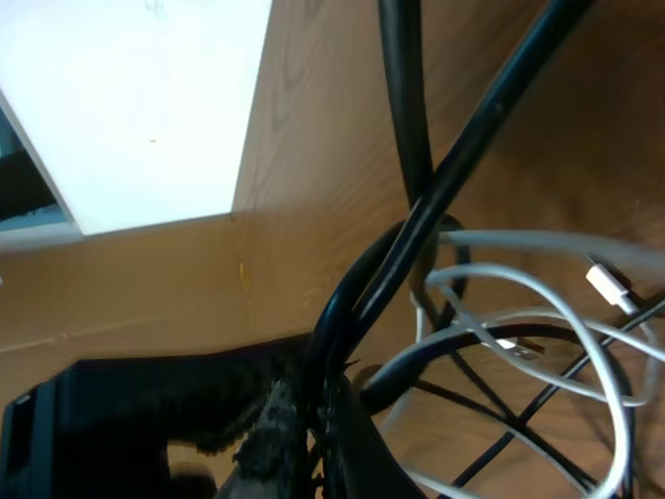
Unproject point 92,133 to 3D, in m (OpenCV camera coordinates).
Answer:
(-0.385, -0.185, 0.688)

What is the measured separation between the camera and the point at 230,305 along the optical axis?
103.8 cm

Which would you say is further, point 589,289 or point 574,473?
point 574,473

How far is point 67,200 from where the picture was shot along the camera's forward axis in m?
0.849

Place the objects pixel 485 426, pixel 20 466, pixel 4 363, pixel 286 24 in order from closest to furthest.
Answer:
pixel 20 466
pixel 485 426
pixel 286 24
pixel 4 363

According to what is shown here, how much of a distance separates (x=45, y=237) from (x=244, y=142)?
20.89 inches

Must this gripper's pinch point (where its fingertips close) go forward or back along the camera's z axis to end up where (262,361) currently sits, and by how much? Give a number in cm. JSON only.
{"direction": "forward", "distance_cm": 5.0}

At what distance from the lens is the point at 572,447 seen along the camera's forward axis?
0.807ft

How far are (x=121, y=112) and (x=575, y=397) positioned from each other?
0.680 metres

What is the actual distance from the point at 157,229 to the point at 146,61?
0.530 meters

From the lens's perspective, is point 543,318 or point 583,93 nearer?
point 583,93

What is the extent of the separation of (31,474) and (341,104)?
1.253 feet

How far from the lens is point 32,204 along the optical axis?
0.965 m

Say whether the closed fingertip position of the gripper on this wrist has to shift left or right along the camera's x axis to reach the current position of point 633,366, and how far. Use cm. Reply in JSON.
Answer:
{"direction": "right", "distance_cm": 13.9}

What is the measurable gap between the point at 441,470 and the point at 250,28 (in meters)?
0.559

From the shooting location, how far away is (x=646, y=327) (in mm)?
198

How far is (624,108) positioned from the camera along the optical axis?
190 mm

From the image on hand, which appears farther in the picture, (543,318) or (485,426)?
(485,426)

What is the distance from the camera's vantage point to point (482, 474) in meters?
0.323

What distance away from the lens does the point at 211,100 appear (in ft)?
2.296

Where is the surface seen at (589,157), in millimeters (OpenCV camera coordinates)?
(114, -41, 207)

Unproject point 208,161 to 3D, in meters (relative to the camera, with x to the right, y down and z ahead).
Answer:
(-0.244, -0.172, 0.862)

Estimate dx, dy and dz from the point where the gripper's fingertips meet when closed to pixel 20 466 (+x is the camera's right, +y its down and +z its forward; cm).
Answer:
(-8.1, 2.7, 2.5)

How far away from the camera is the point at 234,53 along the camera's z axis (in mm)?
620

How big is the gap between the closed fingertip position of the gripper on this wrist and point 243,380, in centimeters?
5.5

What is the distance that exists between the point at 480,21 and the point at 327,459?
25.6 cm

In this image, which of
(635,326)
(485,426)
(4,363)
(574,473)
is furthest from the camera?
(4,363)
